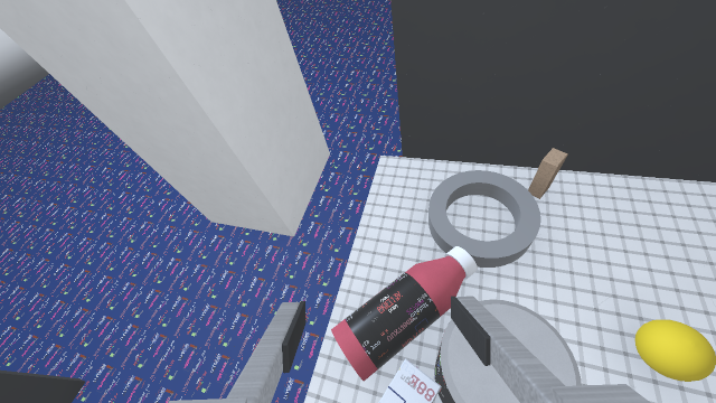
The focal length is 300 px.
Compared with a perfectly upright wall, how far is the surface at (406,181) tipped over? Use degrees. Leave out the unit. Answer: 90
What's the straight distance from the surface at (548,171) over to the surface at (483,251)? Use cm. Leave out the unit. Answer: 11.0
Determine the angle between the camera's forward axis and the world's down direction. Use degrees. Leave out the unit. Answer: 37
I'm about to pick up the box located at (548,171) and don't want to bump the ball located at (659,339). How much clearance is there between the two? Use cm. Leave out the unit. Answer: 14.4
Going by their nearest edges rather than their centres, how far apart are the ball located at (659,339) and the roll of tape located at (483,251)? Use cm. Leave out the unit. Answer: 9.9
